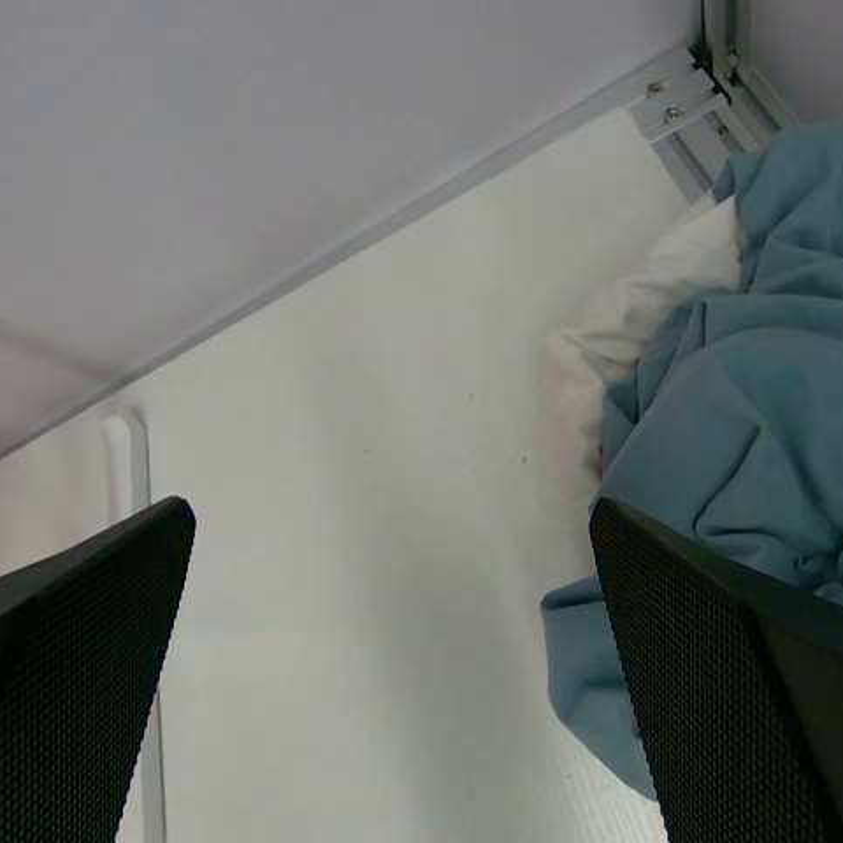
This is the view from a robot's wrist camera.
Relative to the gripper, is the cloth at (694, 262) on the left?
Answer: No.
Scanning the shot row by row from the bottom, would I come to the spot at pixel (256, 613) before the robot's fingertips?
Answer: Yes.
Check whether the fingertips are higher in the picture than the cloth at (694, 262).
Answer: No.
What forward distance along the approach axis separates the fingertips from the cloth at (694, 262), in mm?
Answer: 213
